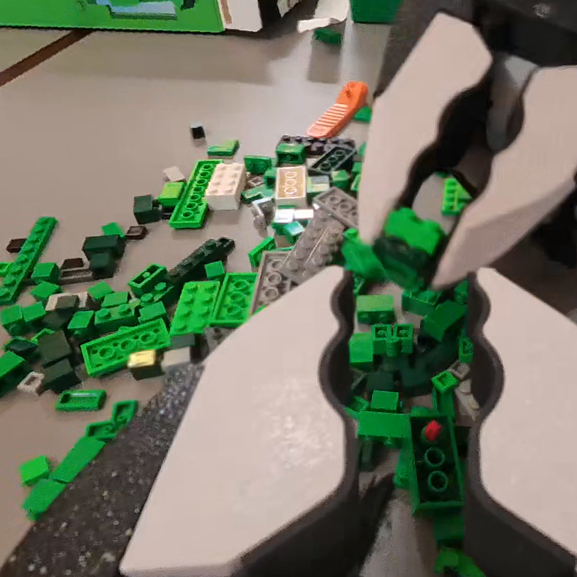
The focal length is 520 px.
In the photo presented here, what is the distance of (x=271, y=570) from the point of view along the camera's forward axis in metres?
0.066

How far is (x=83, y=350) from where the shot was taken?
0.774ft

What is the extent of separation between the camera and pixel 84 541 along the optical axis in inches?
2.82

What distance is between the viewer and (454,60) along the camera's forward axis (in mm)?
172

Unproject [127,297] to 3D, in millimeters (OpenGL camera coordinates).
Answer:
(-66, -5, -257)

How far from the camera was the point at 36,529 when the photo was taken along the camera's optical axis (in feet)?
0.245

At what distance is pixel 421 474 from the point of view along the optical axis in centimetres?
16.4

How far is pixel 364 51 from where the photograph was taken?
46.0 centimetres

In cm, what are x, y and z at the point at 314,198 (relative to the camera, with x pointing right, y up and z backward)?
(1.8, 4.7, -28.3)

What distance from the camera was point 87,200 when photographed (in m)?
0.336

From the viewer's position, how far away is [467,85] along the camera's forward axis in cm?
16.8

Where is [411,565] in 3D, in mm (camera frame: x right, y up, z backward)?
(39, -86, -153)
